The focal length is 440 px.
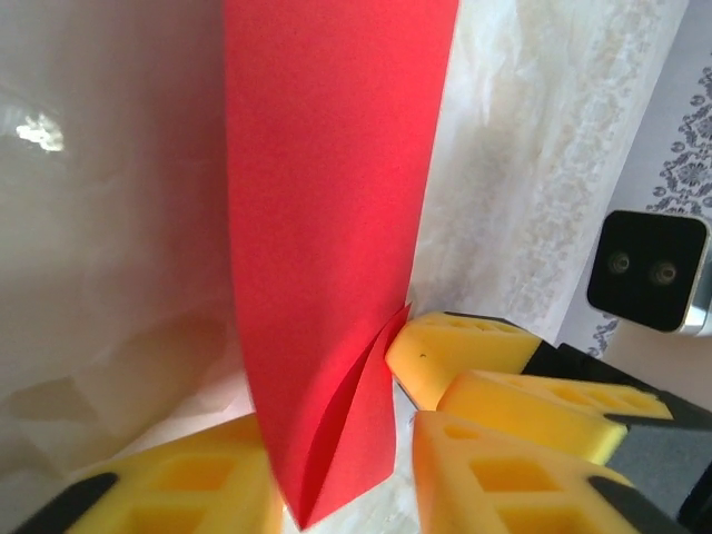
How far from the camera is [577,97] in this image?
0.257m

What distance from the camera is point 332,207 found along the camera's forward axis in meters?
0.088

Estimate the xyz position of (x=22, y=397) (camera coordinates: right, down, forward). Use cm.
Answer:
(-5.2, 2.0, 6.9)

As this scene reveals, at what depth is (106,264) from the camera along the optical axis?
0.072 meters

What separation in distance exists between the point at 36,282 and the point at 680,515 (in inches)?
6.01

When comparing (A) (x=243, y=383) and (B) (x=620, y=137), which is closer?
(A) (x=243, y=383)

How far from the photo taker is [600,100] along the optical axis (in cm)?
30.6

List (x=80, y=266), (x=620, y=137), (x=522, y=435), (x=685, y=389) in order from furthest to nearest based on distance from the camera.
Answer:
(x=620, y=137) → (x=685, y=389) → (x=522, y=435) → (x=80, y=266)

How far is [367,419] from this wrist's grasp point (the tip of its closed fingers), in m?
0.033

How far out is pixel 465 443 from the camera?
74 mm

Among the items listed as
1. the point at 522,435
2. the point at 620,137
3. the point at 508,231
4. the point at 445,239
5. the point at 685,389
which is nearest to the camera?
the point at 522,435

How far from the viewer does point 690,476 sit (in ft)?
0.327

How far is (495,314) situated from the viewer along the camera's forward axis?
0.913 ft

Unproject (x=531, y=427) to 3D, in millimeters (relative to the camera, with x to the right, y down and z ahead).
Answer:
(38, 33, 90)

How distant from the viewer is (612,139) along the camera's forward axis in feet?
1.323

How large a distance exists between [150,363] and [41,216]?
3.5 centimetres

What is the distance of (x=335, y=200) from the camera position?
88mm

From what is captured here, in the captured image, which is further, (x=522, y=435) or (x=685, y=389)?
(x=685, y=389)

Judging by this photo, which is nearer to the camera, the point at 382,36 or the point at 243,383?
the point at 382,36

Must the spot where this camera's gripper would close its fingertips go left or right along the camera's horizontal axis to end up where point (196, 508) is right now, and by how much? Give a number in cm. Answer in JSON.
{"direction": "left", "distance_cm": 2.1}

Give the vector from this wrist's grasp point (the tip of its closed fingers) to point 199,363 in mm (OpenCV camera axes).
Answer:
(-33, -14, 2)

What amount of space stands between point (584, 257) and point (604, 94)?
0.849ft

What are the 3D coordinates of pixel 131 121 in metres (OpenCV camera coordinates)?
(-0.034, -0.023, 0.068)

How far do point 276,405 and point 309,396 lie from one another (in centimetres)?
1.1

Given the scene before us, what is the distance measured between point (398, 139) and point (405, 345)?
0.215 ft

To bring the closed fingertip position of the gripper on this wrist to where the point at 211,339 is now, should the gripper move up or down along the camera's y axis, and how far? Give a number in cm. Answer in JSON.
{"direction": "up", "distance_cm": 1.9}

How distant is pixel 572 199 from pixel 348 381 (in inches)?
12.20
